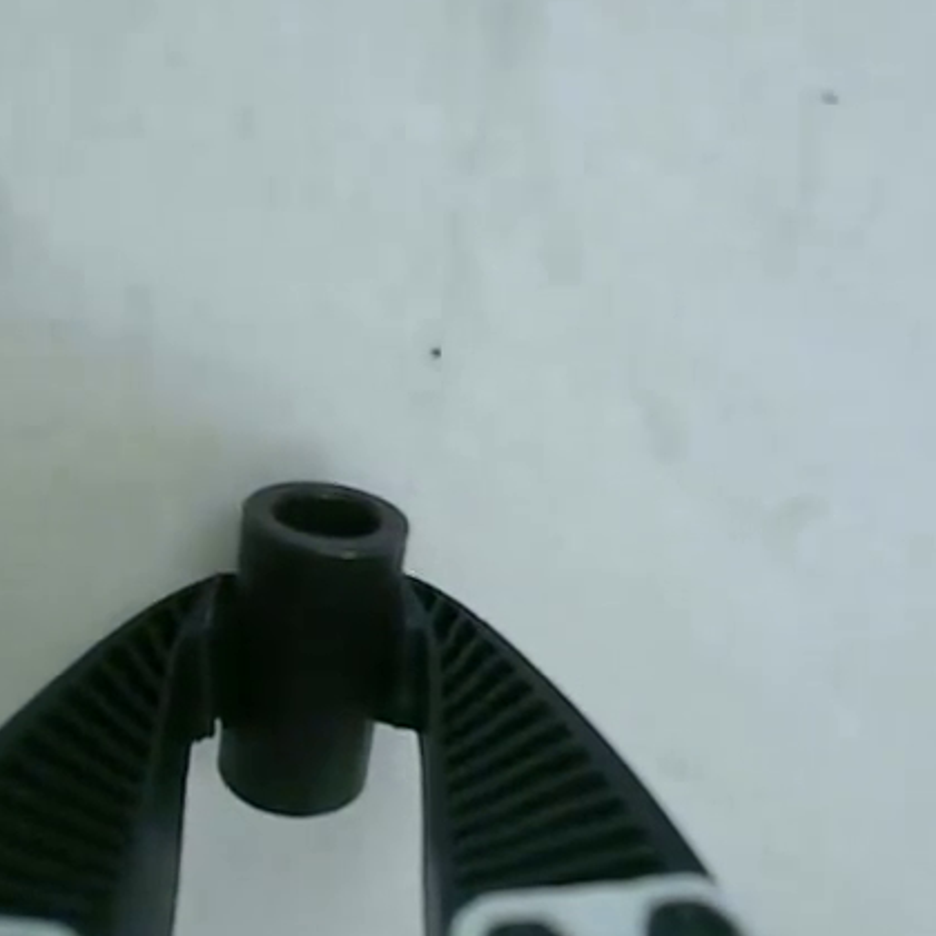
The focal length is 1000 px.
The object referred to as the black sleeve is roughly 4.0cm long.
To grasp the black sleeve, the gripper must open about 2.5cm.
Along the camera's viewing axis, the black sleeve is 11.4cm out.
